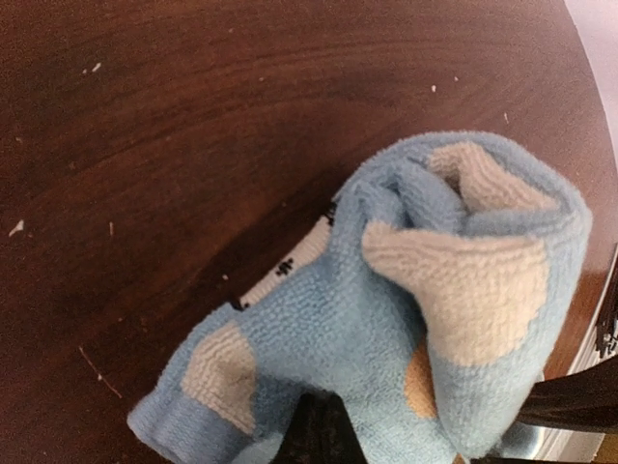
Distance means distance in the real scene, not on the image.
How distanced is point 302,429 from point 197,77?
9.9 cm

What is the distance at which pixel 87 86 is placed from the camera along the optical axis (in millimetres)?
66

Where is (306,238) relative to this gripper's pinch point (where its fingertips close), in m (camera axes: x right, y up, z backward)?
(-0.004, 0.054, -0.005)

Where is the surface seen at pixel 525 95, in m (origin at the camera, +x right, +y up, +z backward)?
(0.144, 0.101, -0.177)

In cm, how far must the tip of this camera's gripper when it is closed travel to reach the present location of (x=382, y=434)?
2.4

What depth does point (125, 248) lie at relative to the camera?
0.243ft

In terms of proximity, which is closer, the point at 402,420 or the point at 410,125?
the point at 402,420

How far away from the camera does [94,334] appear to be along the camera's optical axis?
6.9cm

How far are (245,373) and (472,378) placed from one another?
52 millimetres

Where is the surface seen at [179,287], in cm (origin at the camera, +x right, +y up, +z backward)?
(-3.7, -1.2, -8.1)

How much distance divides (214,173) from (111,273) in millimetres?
39

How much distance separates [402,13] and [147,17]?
109mm

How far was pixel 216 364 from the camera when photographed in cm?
7.1

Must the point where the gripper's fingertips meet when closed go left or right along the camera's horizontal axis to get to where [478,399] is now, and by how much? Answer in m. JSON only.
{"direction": "right", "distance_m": 0.035}

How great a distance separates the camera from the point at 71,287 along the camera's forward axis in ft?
0.219

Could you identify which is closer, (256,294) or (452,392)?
(452,392)

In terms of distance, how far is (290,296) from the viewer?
78 mm

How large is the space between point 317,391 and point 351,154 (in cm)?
7.6

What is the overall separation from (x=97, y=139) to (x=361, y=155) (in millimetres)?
83

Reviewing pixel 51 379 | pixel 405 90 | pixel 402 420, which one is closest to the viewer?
pixel 51 379

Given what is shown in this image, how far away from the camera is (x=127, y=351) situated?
74 millimetres

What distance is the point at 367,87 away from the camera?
110mm

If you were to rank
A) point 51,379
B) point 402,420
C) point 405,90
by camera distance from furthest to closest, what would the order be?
point 405,90 > point 402,420 > point 51,379

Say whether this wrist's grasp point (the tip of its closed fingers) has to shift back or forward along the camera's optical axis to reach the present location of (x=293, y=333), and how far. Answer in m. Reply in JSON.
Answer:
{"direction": "back", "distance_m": 0.017}

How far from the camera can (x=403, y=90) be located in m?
0.119

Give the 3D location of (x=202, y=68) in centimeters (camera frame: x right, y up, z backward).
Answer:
(-3.4, 5.1, -8.2)

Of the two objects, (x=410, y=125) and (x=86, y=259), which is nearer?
(x=86, y=259)
